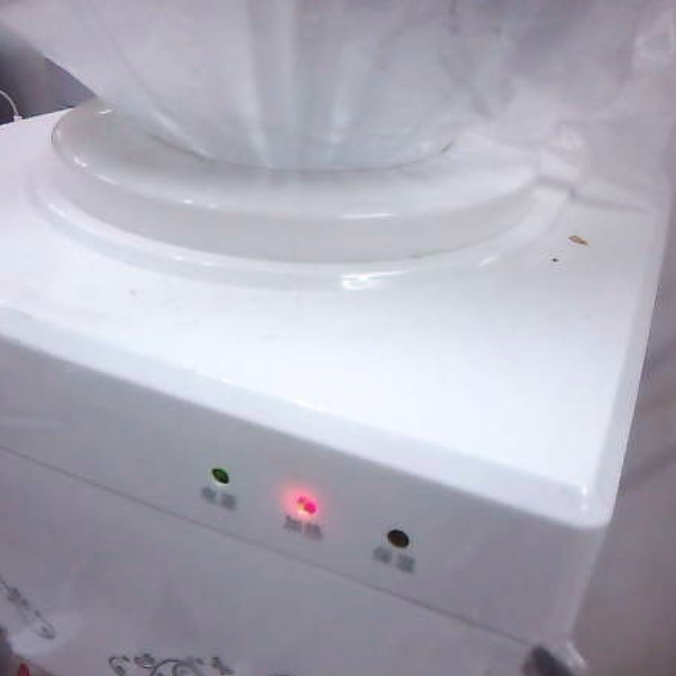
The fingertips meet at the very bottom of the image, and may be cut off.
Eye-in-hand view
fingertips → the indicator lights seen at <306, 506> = 7.6 centimetres
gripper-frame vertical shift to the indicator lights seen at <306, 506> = 3.6 centimetres down
